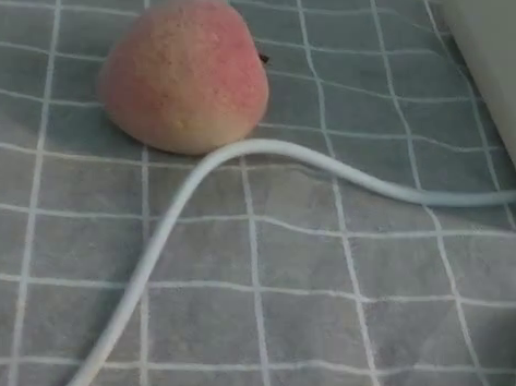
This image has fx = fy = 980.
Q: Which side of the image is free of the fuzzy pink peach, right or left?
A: right
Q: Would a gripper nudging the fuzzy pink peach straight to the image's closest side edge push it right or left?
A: left
